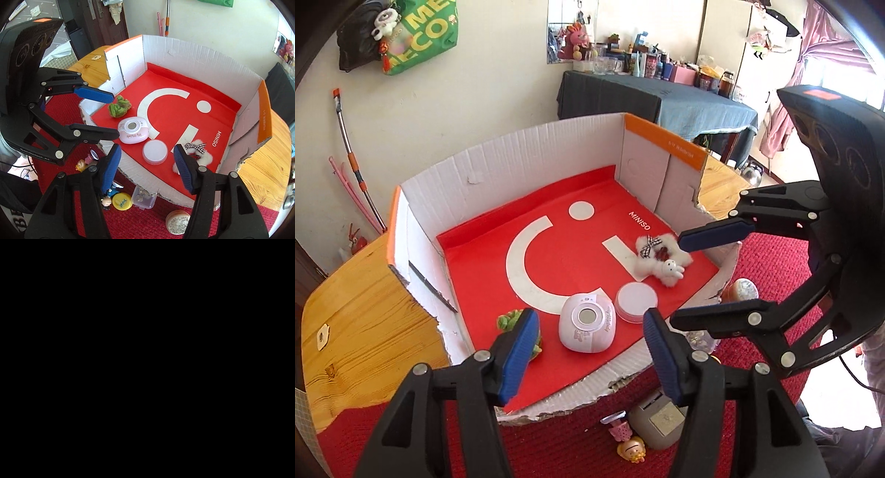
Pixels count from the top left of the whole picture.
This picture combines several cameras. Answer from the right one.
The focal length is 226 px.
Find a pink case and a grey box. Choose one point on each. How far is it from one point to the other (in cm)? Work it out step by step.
Pink case: pixel (586, 327), depth ≈ 16.8 cm
Grey box: pixel (659, 423), depth ≈ 13.2 cm
Difference in the image plane ≈ 9.2 cm
Depth difference = 16.8 − 13.2 = 3.6 cm
Distance = √(difference in the image plane² + depth difference²) = √(9.2² + 3.6²) = 9.9 cm
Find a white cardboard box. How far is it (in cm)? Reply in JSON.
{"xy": [516, 158], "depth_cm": 22.3}
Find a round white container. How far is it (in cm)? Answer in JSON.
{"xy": [637, 301], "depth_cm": 19.7}
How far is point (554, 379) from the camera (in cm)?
16.2
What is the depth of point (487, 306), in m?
0.202
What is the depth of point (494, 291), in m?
0.212
